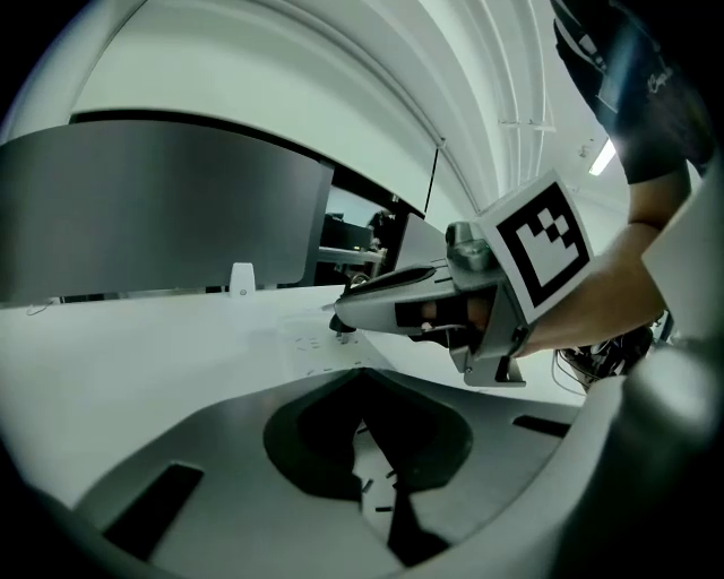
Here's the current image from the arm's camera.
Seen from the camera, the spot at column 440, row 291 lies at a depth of 10.3 centimetres.
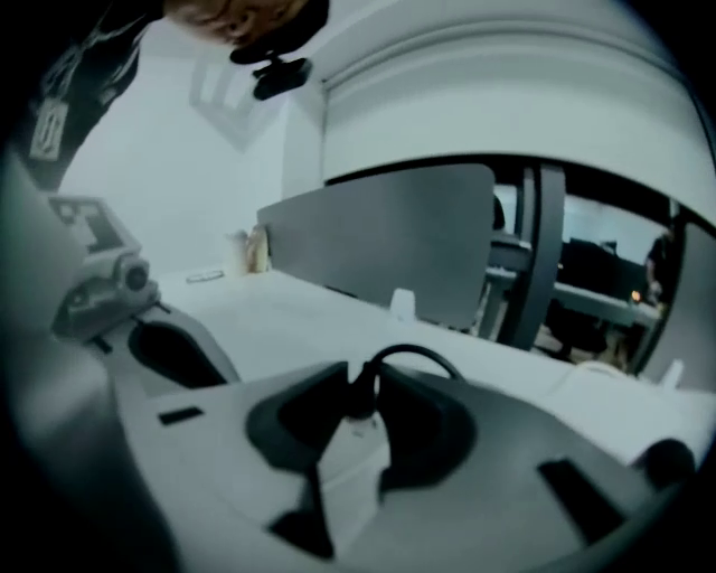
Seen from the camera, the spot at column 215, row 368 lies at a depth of 8.6 centimetres.
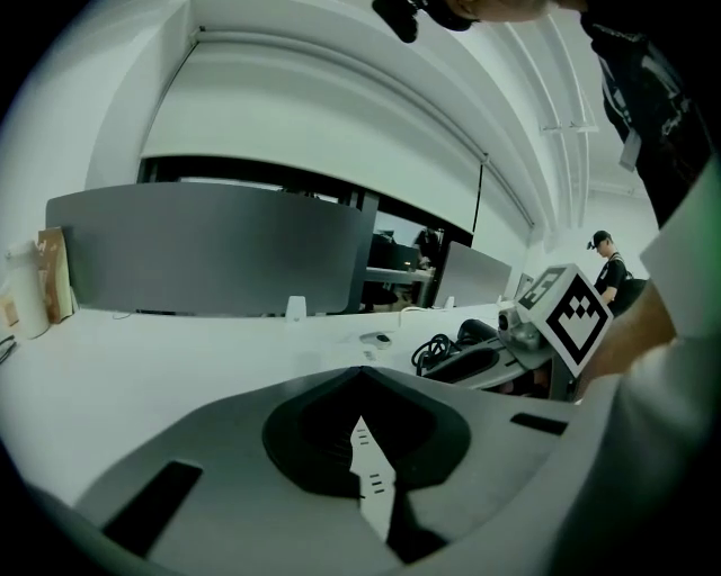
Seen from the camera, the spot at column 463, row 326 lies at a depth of 36.3 centimetres.
